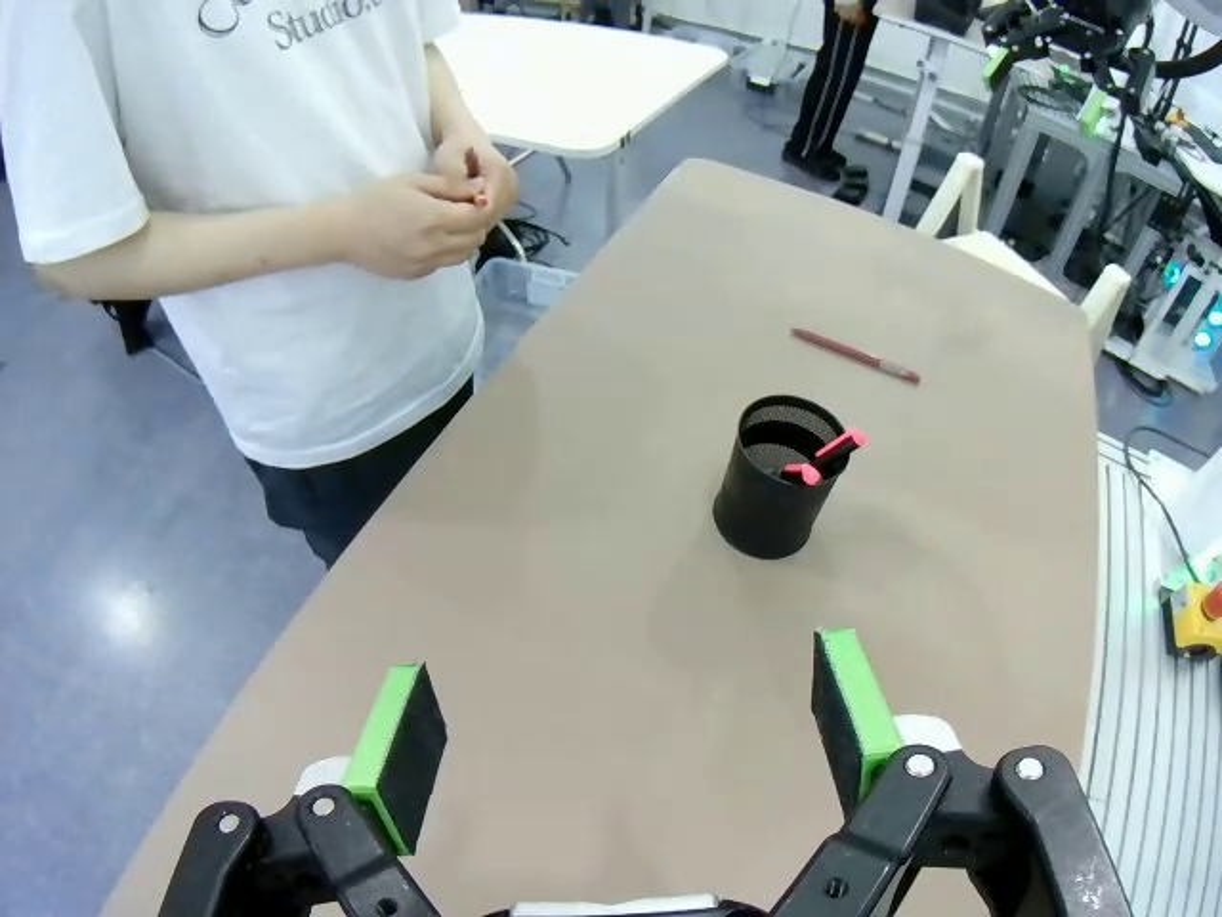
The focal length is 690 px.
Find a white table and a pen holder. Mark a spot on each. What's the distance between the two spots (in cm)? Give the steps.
White table: pixel (575, 79), depth ≈ 108.9 cm
Pen holder: pixel (781, 484), depth ≈ 46.1 cm
Offset in the image plane ≈ 72.5 cm
Depth offset = 108.9 − 46.1 = 62.8 cm
Total distance = √(offset in the image plane² + depth offset²) = √(72.5² + 62.8²) = 95.9 cm
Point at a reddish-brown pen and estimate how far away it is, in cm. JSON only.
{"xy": [858, 356], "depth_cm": 67.5}
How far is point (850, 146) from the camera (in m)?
2.95
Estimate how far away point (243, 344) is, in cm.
53.3
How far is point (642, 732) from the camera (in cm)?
44.6
